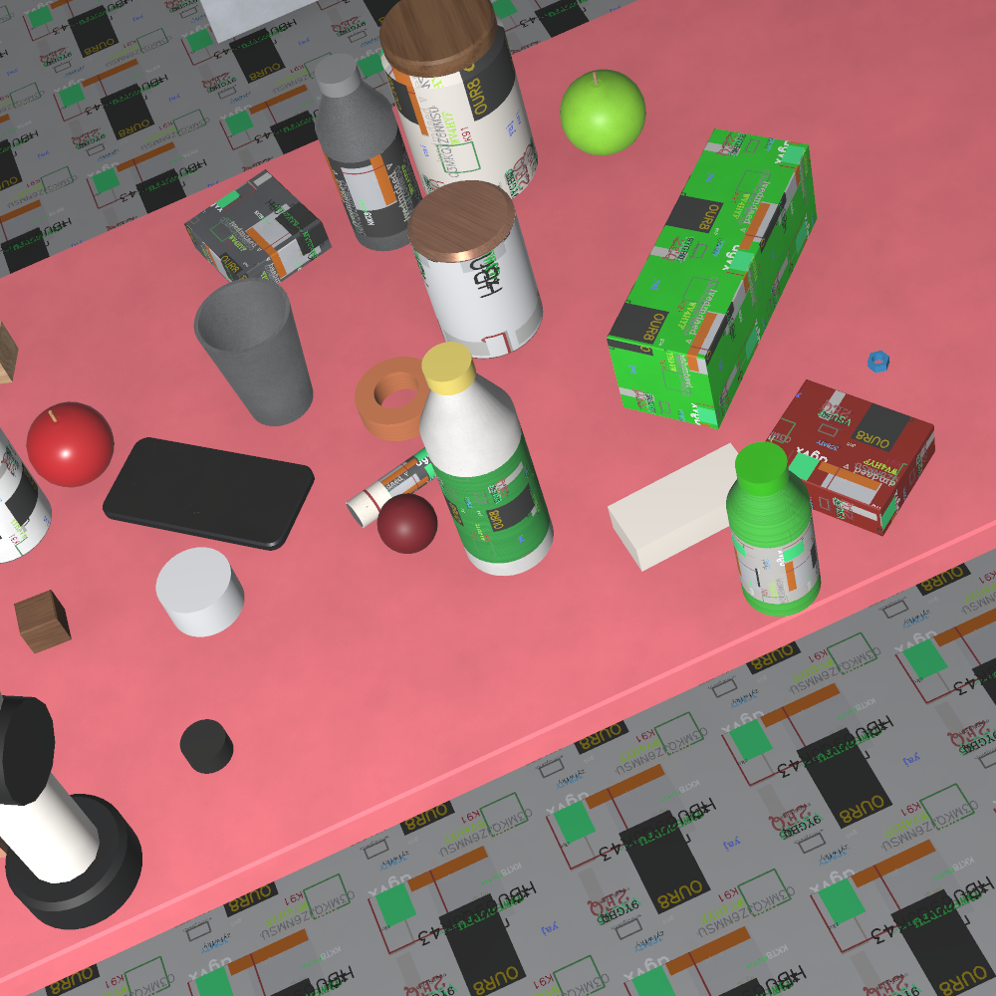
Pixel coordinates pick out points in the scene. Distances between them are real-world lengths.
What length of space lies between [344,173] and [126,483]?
0.882 feet

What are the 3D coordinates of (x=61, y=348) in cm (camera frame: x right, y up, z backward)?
(-32.7, 11.2, -150.9)

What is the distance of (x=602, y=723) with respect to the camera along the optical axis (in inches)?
49.31

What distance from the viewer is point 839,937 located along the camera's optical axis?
1872 mm

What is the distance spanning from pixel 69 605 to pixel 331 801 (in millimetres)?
256

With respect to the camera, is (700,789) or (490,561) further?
(700,789)

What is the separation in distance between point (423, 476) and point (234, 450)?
5.99 inches

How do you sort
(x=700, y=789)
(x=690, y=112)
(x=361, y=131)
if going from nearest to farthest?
(x=361, y=131), (x=690, y=112), (x=700, y=789)

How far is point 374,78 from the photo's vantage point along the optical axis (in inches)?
106.22

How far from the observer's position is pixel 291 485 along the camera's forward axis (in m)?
1.376

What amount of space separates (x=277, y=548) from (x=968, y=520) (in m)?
0.453

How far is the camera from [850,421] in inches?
50.55

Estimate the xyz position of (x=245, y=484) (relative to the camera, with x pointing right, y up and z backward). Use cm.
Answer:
(-17.4, 0.9, -138.5)

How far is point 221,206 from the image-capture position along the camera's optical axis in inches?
59.84

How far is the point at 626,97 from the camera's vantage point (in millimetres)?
1468

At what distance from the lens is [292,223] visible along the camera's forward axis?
149.4 cm

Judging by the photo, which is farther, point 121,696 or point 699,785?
point 699,785
